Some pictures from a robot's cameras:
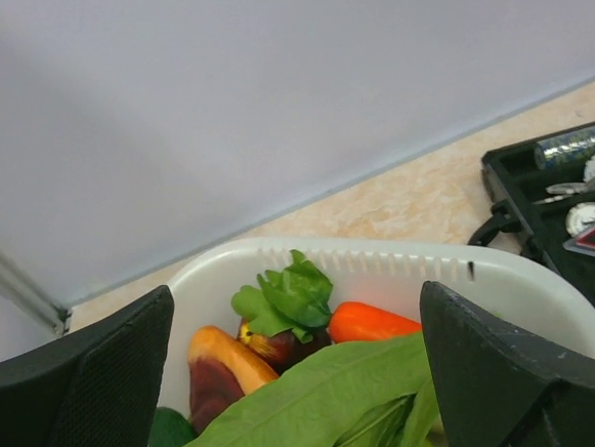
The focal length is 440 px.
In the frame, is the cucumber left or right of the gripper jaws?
left
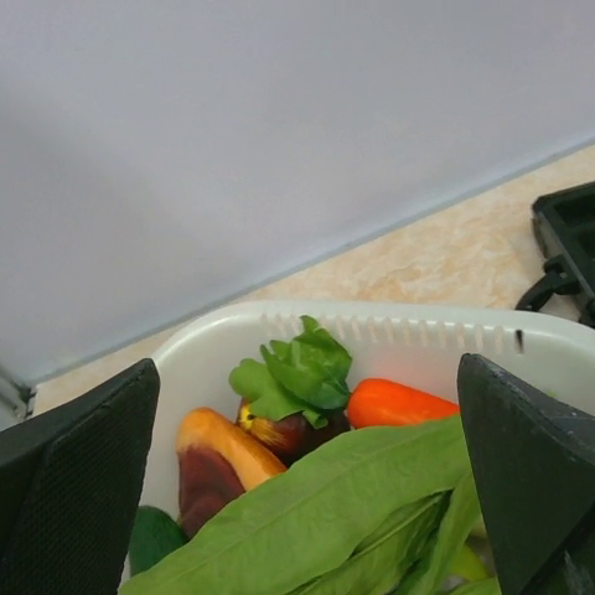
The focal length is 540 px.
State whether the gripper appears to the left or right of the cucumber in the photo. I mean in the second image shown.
right
